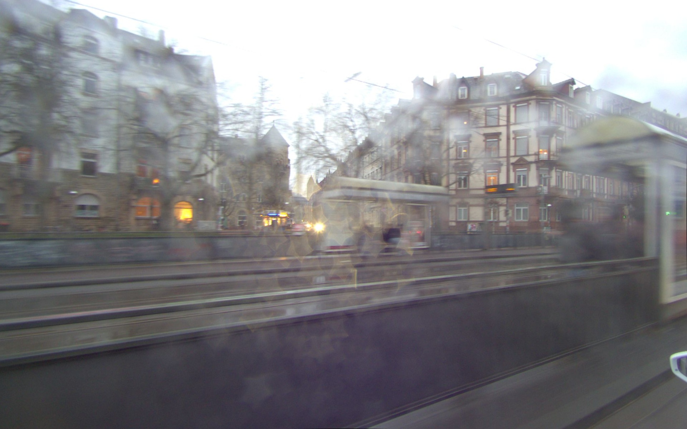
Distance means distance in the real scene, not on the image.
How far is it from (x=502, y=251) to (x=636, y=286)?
38.8 ft

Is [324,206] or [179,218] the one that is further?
[179,218]

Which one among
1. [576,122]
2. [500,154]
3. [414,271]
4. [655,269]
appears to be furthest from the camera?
[500,154]

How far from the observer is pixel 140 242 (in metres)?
9.93

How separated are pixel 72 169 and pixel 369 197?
97.5 feet

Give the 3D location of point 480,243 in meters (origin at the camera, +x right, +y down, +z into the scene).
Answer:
(6.77, 1.30, 17.81)

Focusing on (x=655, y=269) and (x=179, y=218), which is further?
(x=179, y=218)

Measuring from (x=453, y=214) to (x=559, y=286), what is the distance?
41041mm

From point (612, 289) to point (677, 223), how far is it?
2.09m

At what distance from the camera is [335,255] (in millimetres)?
12853

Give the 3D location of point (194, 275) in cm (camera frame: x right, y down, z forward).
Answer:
(-382, 140, 886)

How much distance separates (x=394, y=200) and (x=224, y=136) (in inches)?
575

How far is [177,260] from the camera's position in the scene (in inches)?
413

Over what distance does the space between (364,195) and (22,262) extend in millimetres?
9713

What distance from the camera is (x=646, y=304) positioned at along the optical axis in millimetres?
4756

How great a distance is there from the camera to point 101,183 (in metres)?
32.2

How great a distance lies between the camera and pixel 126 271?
8453 mm

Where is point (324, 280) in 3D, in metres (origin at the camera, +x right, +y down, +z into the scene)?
(-0.79, 2.20, 12.79)

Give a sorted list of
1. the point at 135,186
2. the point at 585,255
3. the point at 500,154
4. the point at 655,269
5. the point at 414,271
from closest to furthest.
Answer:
the point at 585,255 → the point at 655,269 → the point at 414,271 → the point at 135,186 → the point at 500,154

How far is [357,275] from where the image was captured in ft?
43.2

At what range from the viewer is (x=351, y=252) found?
44.4ft

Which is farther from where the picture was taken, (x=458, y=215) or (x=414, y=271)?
(x=458, y=215)

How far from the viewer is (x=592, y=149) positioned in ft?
17.8
